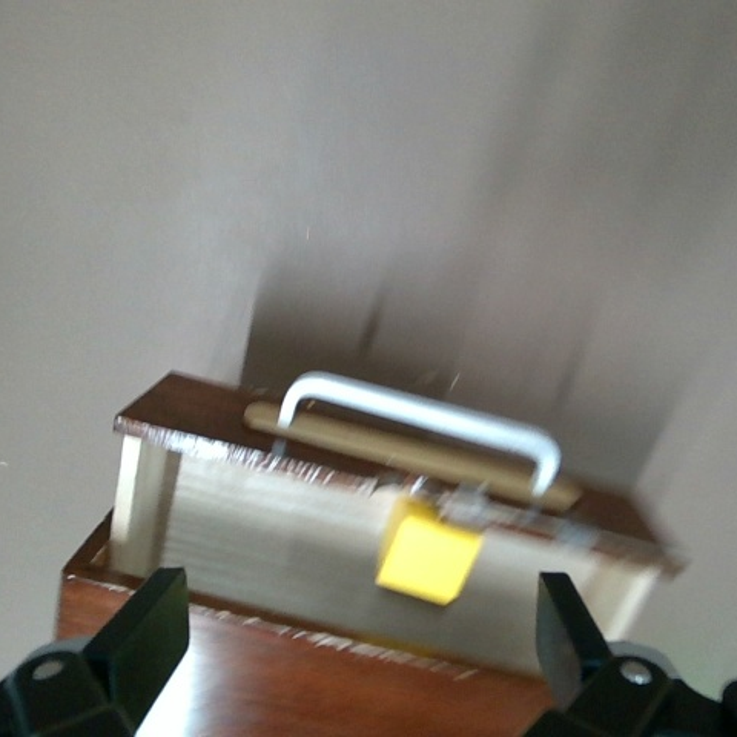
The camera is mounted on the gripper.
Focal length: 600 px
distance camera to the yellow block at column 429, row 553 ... 35 cm.
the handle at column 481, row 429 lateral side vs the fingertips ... Right.
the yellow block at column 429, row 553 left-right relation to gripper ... Right.
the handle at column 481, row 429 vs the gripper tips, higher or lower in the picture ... Higher.
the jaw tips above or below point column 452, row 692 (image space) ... Above.
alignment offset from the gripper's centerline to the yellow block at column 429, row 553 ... 3 cm right; 7 cm down.
